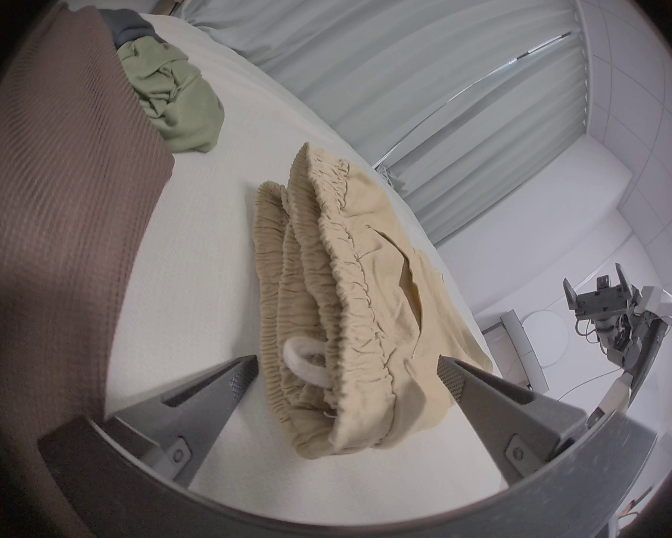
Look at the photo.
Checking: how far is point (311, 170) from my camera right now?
95 mm.
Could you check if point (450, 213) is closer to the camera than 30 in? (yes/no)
No.
